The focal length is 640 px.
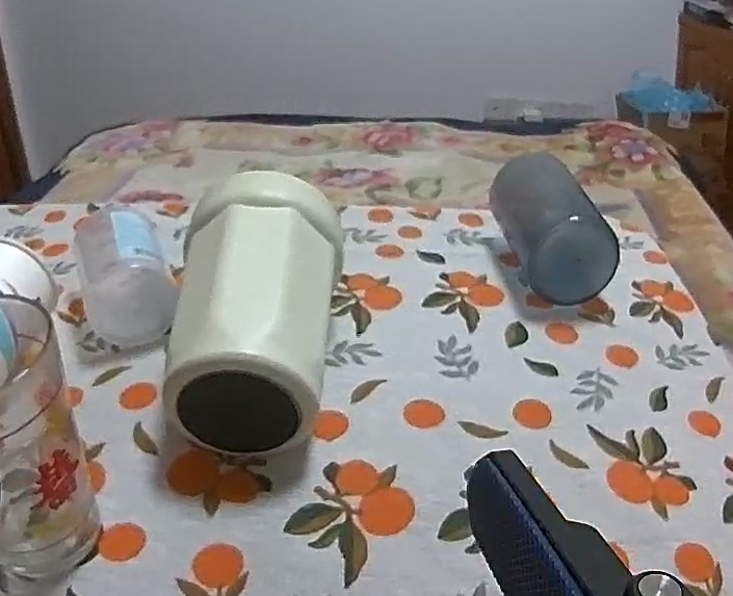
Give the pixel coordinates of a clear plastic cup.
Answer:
(127, 274)

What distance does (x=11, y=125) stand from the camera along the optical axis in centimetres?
132.7

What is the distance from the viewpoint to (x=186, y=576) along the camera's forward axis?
23.3cm

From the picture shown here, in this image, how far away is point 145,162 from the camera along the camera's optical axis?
1.276m

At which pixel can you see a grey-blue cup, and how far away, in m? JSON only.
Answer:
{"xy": [553, 232], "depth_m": 0.376}

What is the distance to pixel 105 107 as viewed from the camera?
2217mm

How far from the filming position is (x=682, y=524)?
0.257 metres

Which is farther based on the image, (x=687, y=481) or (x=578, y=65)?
(x=578, y=65)

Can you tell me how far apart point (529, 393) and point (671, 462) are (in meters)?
0.086

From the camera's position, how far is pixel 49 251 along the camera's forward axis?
0.451m

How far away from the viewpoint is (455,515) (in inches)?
10.53

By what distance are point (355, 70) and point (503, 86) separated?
545mm

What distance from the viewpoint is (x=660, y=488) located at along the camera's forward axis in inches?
10.88

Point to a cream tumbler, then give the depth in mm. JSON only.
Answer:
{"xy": [257, 320], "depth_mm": 266}

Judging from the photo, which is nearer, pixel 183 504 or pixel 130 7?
pixel 183 504

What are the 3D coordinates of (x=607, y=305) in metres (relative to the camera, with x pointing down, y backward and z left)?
(0.006, -0.403, -0.161)

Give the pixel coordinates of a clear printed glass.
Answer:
[2,430]

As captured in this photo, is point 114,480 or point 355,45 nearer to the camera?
point 114,480

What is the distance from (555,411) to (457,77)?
2062 millimetres

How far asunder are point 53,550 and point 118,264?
0.563 ft

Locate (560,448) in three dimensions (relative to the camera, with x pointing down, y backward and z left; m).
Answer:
(0.073, -0.301, -0.098)
